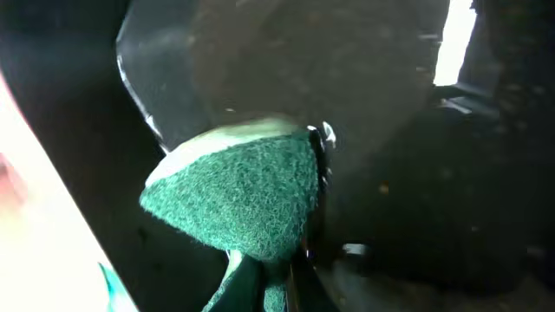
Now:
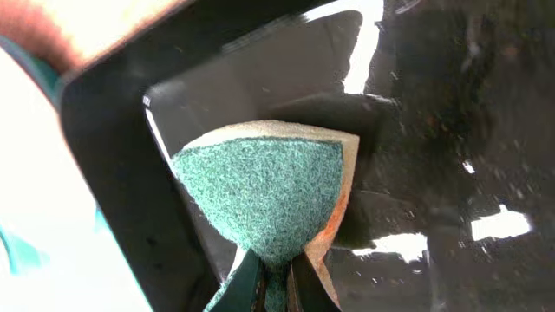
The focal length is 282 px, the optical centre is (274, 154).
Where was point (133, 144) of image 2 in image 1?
[123, 132]
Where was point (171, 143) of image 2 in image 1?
[162, 124]
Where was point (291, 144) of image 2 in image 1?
moved
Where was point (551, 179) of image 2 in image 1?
out of view
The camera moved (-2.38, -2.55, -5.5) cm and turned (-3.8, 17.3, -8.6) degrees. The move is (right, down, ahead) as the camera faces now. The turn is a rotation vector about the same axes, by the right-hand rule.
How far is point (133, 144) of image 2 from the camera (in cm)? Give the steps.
Match in image 1: (123, 132)
Lens distortion: small
Without the rotation = (123, 132) rotated by (3.8, -17.3, 8.6) degrees = (-7, 69)
Parallax in x = -7 - 133 = -140 px
Pixels from centre = -7 - 274 = -281 px
Depth = (focal length * move right - pixels from centre * move ahead) / parallax = (282 * (-2.38) - (-281) * (-5.5)) / (-140) = (-671.16 - 1545.5) / (-140) = -2216.66 / (-140) = 15.8 cm
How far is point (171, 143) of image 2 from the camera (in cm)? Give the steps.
Match in image 1: (162, 124)
Lens distortion: small
Without the rotation = (162, 124) rotated by (3.8, -17.3, 8.6) degrees = (53, 70)
Parallax in x = 53 - 171 = -118 px
Pixels from centre = 53 - 274 = -221 px
Depth = (focal length * move right - pixels from centre * move ahead) / parallax = (282 * (-2.38) - (-221) * (-5.5)) / (-118) = (-671.16 - 1215.5) / (-118) = -1886.66 / (-118) = 16.0 cm
